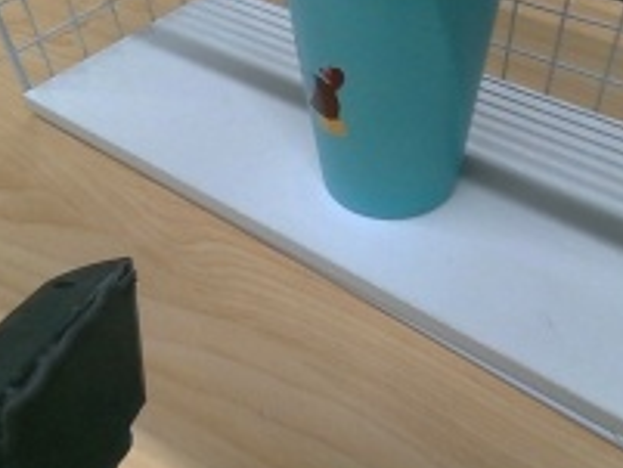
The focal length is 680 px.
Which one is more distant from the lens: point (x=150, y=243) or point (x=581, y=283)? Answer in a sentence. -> I think point (x=150, y=243).
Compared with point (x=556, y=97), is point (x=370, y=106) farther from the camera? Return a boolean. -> false
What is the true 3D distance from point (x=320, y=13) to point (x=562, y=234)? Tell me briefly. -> About 13.8 cm, straight-line.
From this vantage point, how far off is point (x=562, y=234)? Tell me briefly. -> Roughly 28.0 cm.
